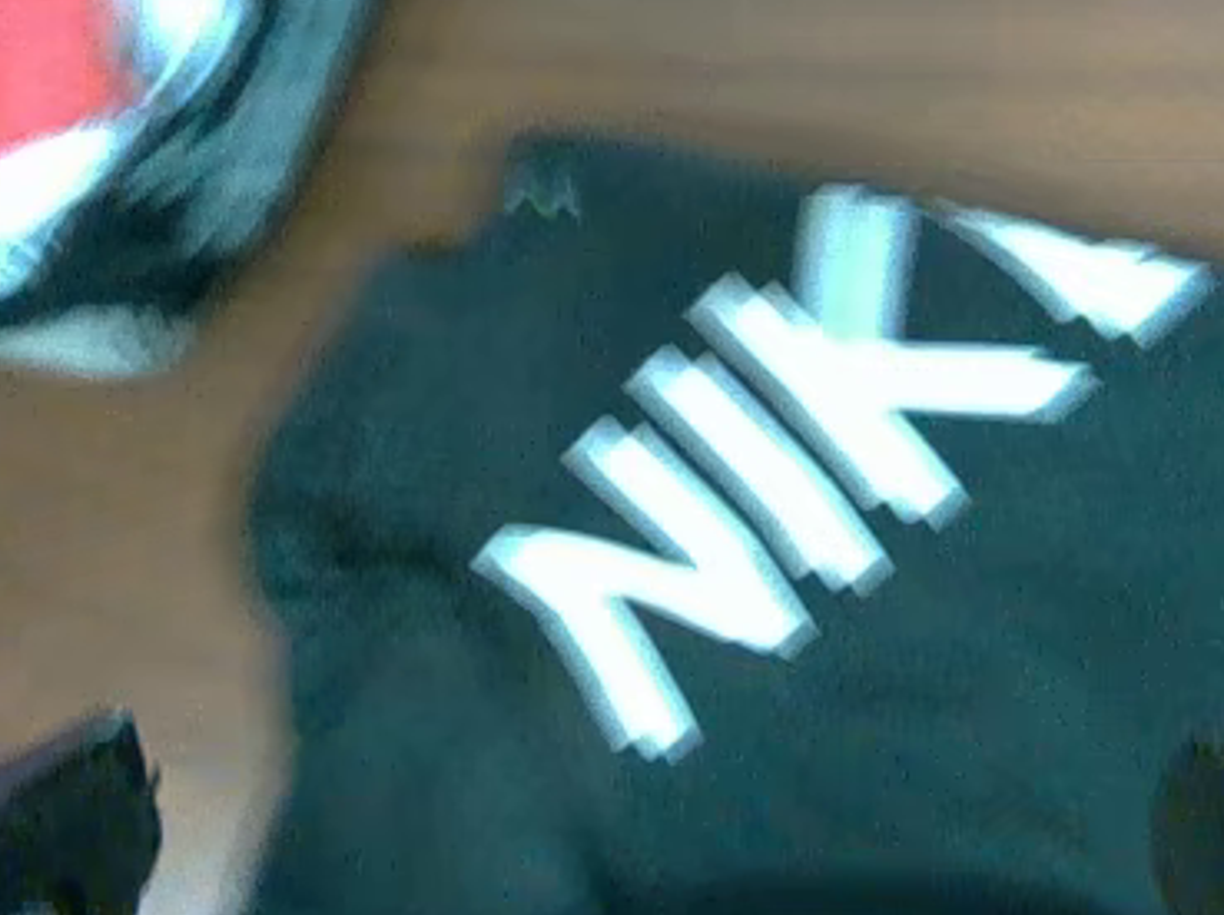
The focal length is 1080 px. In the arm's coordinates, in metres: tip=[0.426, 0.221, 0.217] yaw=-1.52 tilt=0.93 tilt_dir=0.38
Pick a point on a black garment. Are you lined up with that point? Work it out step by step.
Black garment: at (1219, 568)
Spot straight below the gripper: (996, 847)
Gap right in the picture ≈ 0.067 m
Gap up in the picture ≈ 0.068 m
Picture right, in the arm's axes = (cos(yaw), sin(yaw)) = (cos(-1.52), sin(-1.52)) = (0.051, -0.999)
Picture up, in the arm's axes = (-sin(yaw), cos(yaw)) = (0.999, 0.051)
Move = gap right × picture right + gap up × picture up = 0.067 × (0.051, -0.999) + 0.068 × (0.999, 0.051) = (0.071, -0.063) m
New position = tip + move = (0.426, 0.221) + (0.071, -0.063) = (0.497, 0.158) m
Distance to move = √(0.071² + (-0.063)²) = 0.095 m
Lined up (within 0.02 m)? 0.095 ≥ 0.02, so no
